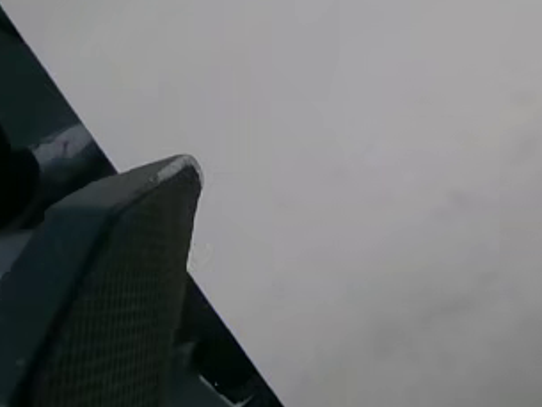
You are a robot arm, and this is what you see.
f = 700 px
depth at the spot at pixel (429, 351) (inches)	6.5
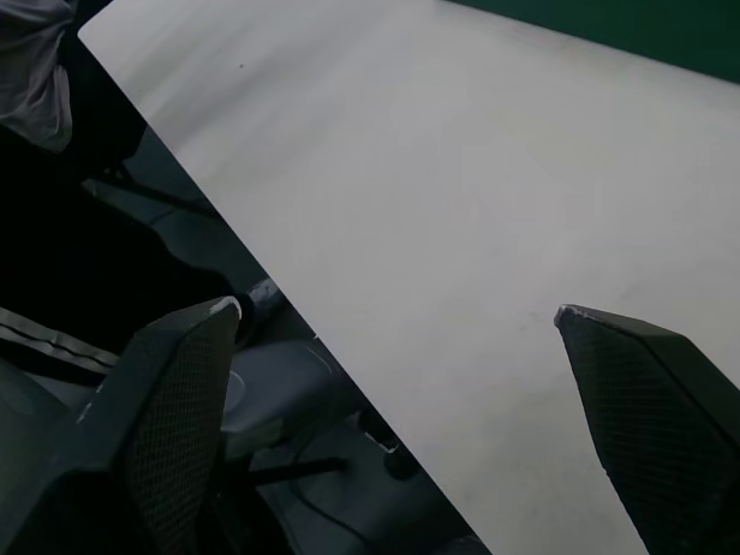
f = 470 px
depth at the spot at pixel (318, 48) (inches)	13.2
